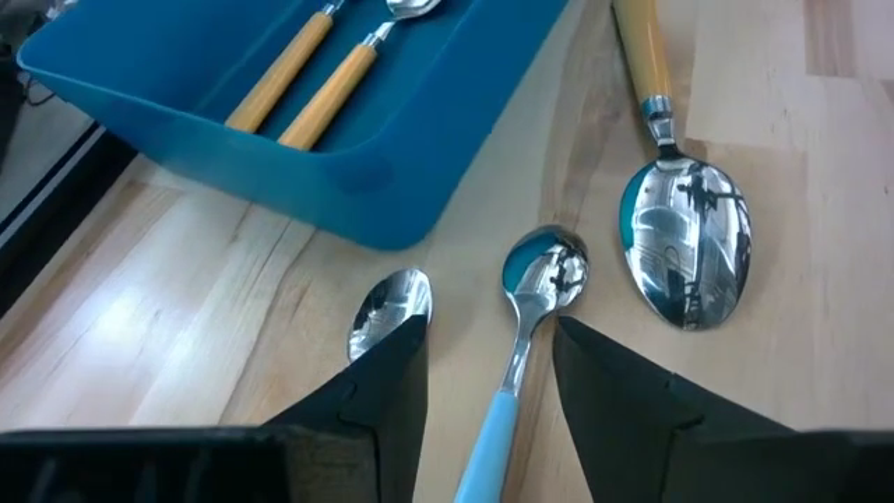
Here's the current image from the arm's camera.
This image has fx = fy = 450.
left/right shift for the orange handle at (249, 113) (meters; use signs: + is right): -0.114
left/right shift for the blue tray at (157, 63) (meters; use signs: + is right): -0.162
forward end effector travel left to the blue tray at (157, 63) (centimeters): 15.3
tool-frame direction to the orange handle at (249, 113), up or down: up
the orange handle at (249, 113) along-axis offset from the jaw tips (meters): 0.145
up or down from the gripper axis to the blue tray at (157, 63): up
